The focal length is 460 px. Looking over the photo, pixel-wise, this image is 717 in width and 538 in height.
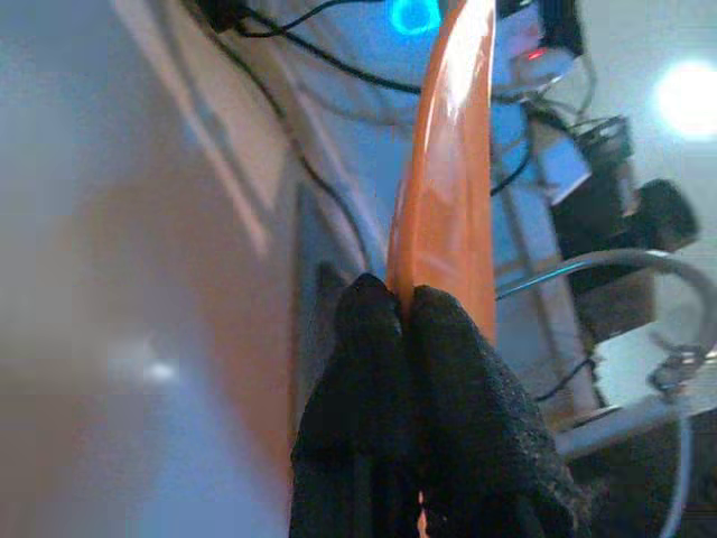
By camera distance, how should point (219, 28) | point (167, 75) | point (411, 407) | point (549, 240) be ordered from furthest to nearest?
point (549, 240) > point (219, 28) > point (167, 75) > point (411, 407)

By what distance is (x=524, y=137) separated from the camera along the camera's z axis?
49.7cm

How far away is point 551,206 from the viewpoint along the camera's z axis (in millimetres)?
549

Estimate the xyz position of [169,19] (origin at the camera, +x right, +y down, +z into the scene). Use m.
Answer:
(-0.131, -0.166, 0.293)

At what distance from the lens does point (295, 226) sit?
36.7 centimetres

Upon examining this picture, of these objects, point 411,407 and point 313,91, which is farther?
point 313,91

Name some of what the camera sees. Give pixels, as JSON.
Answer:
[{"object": "plate", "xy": [448, 168]}]

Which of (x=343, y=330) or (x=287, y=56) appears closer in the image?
(x=343, y=330)

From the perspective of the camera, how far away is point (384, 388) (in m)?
0.064

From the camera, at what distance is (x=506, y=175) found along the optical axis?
523mm

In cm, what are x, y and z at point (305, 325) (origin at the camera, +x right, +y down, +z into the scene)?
(-4.1, 3.6, 29.6)

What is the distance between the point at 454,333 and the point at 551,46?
0.525 metres

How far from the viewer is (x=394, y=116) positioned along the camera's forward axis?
0.495 m

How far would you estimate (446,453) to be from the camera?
6.1 centimetres

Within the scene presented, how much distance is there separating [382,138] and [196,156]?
296mm

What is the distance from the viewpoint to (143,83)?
0.224 metres

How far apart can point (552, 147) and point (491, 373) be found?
1.630ft

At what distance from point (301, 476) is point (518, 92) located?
0.493m
